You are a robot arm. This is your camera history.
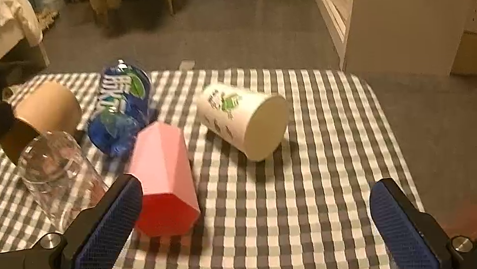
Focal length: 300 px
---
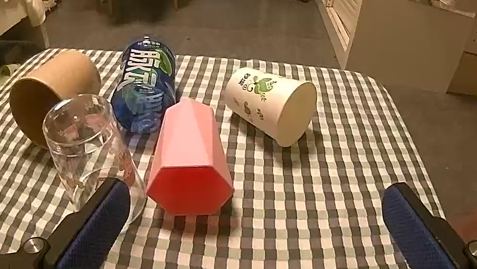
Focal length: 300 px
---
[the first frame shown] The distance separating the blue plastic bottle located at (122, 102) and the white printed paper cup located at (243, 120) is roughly 128 millimetres.
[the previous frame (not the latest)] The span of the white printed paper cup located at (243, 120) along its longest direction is 99 millimetres.
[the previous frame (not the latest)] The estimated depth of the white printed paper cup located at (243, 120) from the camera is 285 millimetres.
